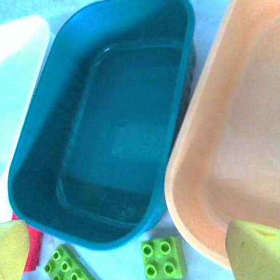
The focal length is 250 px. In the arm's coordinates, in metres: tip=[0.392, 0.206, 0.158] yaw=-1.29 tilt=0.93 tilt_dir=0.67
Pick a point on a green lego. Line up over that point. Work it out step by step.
Green lego: pixel (163, 257)
Going straight down, the gripper lands at: (183, 235)
Offset right in the picture ≈ -0.030 m
Offset up in the picture ≈ -0.016 m
Picture right, in the arm's axes = (cos(yaw), sin(yaw)) = (cos(-1.29), sin(-1.29)) = (0.277, -0.961)
Picture up, in the arm's axes = (-sin(yaw), cos(yaw)) = (0.961, 0.277)
Move = offset right × picture right + offset up × picture up = -0.030 × (0.277, -0.961) + (-0.016) × (0.961, 0.277) = (-0.024, 0.024) m
Target = tip + move = (0.392, 0.206) + (-0.024, 0.024) = (0.368, 0.230) m
Length of the move = √((-0.024)² + 0.024²) = 0.034 m
Lined up before moving (within 0.02 m)? 0.034 ≥ 0.02, so no
